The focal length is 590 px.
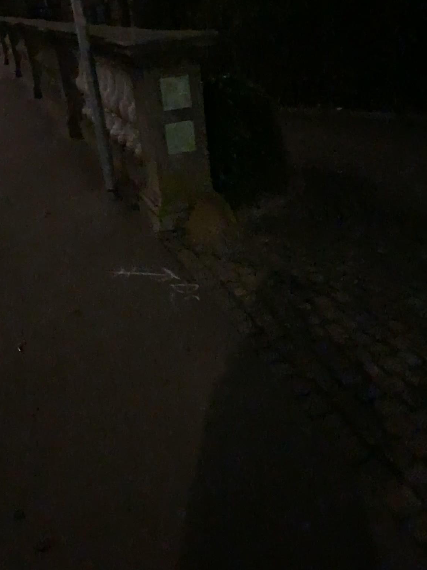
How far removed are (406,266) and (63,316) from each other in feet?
5.81

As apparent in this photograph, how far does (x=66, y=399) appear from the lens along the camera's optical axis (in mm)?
2161

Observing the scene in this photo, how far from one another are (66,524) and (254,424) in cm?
65

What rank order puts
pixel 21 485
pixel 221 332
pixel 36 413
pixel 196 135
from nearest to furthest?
pixel 21 485
pixel 36 413
pixel 221 332
pixel 196 135

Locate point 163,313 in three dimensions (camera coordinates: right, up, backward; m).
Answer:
(-0.23, -0.13, -2.64)

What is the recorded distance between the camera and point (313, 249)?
10.8 ft

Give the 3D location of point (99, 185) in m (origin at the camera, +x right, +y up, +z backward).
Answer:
(-0.85, 0.74, -4.36)

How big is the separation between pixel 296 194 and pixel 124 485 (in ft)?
10.2

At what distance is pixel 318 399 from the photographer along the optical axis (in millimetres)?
2050

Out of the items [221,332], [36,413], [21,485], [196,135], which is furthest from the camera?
[196,135]

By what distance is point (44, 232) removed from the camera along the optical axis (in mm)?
3651

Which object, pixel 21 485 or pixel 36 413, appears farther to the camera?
pixel 36 413

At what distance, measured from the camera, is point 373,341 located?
237 centimetres

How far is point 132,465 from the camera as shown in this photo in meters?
1.84

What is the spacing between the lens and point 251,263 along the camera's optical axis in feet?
10.1

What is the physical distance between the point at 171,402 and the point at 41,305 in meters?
1.05

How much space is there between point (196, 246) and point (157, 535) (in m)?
1.88

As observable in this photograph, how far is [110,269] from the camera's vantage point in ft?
10.1

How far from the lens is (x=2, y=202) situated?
170 inches

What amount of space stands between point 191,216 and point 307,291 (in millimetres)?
953

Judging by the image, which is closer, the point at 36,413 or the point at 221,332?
the point at 36,413

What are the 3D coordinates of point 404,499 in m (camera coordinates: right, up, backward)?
(0.52, -0.58, -1.65)

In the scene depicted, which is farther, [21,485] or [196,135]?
[196,135]
